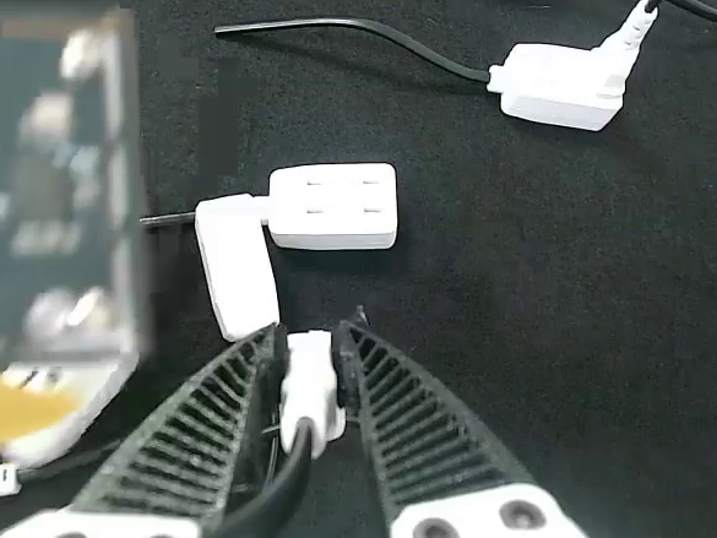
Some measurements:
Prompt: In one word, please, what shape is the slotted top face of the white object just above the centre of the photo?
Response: Rectangle

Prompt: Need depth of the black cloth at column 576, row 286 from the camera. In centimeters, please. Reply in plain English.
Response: The black cloth at column 576, row 286 lies at roughly 23.1 cm from the camera.

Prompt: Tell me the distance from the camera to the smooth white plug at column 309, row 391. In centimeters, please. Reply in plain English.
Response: Relative to the camera, the smooth white plug at column 309, row 391 sits at a depth of 11.9 cm.

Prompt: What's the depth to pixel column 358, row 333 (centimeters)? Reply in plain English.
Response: The image puts pixel column 358, row 333 at a depth of 13.3 cm.

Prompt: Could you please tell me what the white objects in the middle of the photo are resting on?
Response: They are resting on a black, fabric-like surface.

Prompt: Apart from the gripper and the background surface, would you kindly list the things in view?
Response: There are white electrical outlet blocks, white plugs, dark cables and a blurry object with a pale rim on the left.

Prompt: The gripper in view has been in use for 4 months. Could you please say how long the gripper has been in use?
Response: The gripper has been in use for 4 months.

